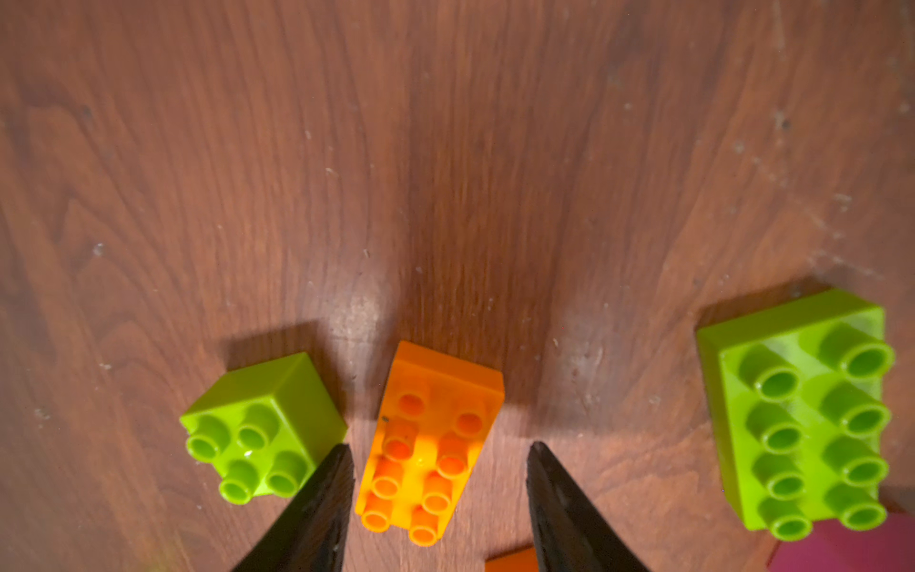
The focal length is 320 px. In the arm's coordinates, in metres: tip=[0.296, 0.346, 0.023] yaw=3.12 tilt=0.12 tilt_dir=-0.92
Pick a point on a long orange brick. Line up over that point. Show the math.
Long orange brick: pixel (430, 445)
Where the gripper would land: (445, 463)
Offset right in the picture: about -0.004 m
Offset up in the picture: about 0.007 m
Picture right, in the arm's axes = (cos(yaw), sin(yaw)) = (cos(3.12), sin(3.12)) = (-1.000, 0.022)
Picture up, in the arm's axes = (-sin(yaw), cos(yaw)) = (-0.022, -1.000)
Move = offset right * picture right + offset up * picture up = -0.004 * (-1.000, 0.022) + 0.007 * (-0.022, -1.000) = (0.004, -0.007) m
Target = tip + move = (0.296, 0.346) + (0.004, -0.007) = (0.300, 0.339) m
Length of the move = sqrt(0.004^2 + (-0.007)^2) = 0.008 m
Lined up already (within 0.02 m)? 0.008 < 0.02, so yes
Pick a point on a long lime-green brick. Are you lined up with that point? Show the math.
Long lime-green brick: pixel (802, 410)
Where the gripper would land: (445, 463)
Offset right in the picture: about 0.087 m
Offset up in the picture: about 0.026 m
Picture right, in the arm's axes = (cos(yaw), sin(yaw)) = (cos(3.12), sin(3.12)) = (-1.000, 0.022)
Picture up, in the arm's axes = (-sin(yaw), cos(yaw)) = (-0.022, -1.000)
Move = offset right * picture right + offset up * picture up = 0.087 * (-1.000, 0.022) + 0.026 * (-0.022, -1.000) = (-0.088, -0.024) m
Target = tip + move = (0.296, 0.346) + (-0.088, -0.024) = (0.208, 0.322) m
Length of the move = sqrt((-0.088)^2 + (-0.024)^2) = 0.091 m
Lined up (within 0.02 m)? 0.091 >= 0.02, so no
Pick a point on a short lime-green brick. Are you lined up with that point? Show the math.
Short lime-green brick: pixel (263, 429)
Where the gripper would land: (445, 463)
Offset right in the picture: about -0.046 m
Offset up in the picture: about 0.018 m
Picture right, in the arm's axes = (cos(yaw), sin(yaw)) = (cos(3.12), sin(3.12)) = (-1.000, 0.022)
Picture up, in the arm's axes = (-sin(yaw), cos(yaw)) = (-0.022, -1.000)
Move = offset right * picture right + offset up * picture up = -0.046 * (-1.000, 0.022) + 0.018 * (-0.022, -1.000) = (0.046, -0.019) m
Target = tip + move = (0.296, 0.346) + (0.046, -0.019) = (0.342, 0.327) m
Length of the move = sqrt(0.046^2 + (-0.019)^2) = 0.050 m
Lined up (within 0.02 m)? 0.050 >= 0.02, so no
